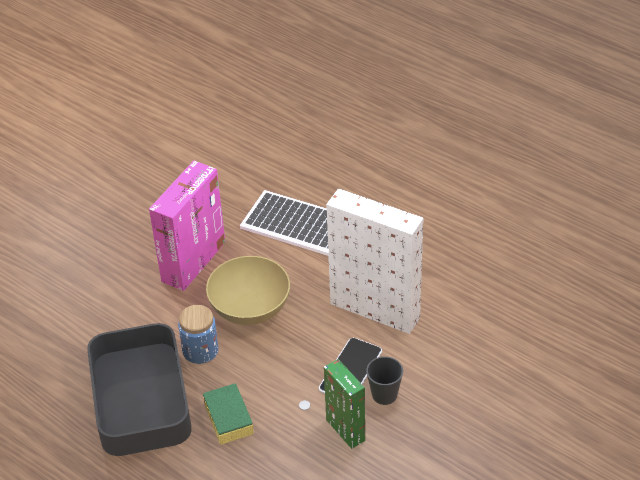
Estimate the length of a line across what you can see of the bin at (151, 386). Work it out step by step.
True size ≈ 18.8 cm
Edges: (93, 397), (183, 381)
Size in pixels = √((183 - 93)² + (397 - 381)²) = 91 px
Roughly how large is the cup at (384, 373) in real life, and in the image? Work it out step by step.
True size ≈ 9.8 cm
Edges: (384, 356), (384, 404)
Size in pixels = 404 - 356 = 48 px
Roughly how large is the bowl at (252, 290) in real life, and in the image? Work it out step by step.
True size ≈ 18.2 cm
Edges: (206, 290), (289, 290)
Size in pixels = 289 - 206 = 83 px
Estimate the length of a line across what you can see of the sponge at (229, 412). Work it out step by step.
True size ≈ 7.3 cm
Edges: (211, 420), (245, 407)
Size in pixels = √((245 - 211)² + (420 - 407)²) = 36 px
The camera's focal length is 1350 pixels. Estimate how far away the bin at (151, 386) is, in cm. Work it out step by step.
Depth = focal length · true size / size in pixels = 1350 · 18.8 / 91 = 278.9 cm
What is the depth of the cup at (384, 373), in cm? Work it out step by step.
Depth = focal length · true size / size in pixels = 1350 · 9.8 / 48 = 275.6 cm
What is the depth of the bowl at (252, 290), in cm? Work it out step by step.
Depth = focal length · true size / size in pixels = 1350 · 18.2 / 83 = 296.0 cm
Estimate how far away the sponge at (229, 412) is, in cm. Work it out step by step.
Depth = focal length · true size / size in pixels = 1350 · 7.3 / 36 = 273.8 cm
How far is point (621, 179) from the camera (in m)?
3.23
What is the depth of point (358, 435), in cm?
268.7
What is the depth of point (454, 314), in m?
2.94
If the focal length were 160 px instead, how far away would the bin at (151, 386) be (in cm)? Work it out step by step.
Depth = focal length · true size / size in pixels = 160 · 18.8 / 91 = 33.1 cm
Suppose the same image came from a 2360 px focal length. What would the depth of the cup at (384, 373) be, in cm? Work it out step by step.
Depth = focal length · true size / size in pixels = 2360 · 9.8 / 48 = 481.8 cm
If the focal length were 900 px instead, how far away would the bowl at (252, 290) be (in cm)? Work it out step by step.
Depth = focal length · true size / size in pixels = 900 · 18.2 / 83 = 197.3 cm
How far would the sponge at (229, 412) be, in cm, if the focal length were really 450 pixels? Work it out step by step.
Depth = focal length · true size / size in pixels = 450 · 7.3 / 36 = 91.2 cm
